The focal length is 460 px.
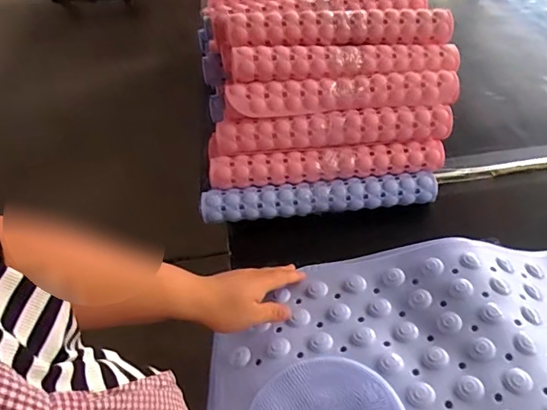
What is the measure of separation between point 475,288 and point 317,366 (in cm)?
20.8

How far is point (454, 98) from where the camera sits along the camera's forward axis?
71.7 centimetres

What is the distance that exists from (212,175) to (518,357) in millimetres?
490

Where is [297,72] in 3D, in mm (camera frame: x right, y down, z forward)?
(39, -209, 718)

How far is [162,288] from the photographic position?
521 mm

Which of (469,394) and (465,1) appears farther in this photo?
(465,1)

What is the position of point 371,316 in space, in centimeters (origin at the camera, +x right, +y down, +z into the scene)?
(12.0, 13.5, 54.5)

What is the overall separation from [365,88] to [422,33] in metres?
0.148

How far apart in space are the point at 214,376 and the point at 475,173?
55.6 centimetres

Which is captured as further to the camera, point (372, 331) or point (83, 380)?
point (372, 331)

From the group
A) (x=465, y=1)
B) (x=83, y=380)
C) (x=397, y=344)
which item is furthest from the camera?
(x=465, y=1)

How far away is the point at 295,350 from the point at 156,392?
0.255 metres

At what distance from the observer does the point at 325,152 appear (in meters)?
0.722

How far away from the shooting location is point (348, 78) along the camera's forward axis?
715 millimetres

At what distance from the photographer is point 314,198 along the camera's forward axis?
0.721m

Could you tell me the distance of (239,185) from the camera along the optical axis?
735 millimetres

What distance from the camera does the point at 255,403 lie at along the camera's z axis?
0.498 m

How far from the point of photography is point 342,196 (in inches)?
28.25

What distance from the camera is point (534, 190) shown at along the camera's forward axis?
0.749 meters

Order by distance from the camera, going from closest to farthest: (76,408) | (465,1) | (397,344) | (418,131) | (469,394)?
(76,408) → (469,394) → (397,344) → (418,131) → (465,1)

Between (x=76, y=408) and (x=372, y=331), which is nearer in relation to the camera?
(x=76, y=408)

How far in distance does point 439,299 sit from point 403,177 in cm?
24.6

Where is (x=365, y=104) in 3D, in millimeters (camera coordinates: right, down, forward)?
(146, -158, 707)
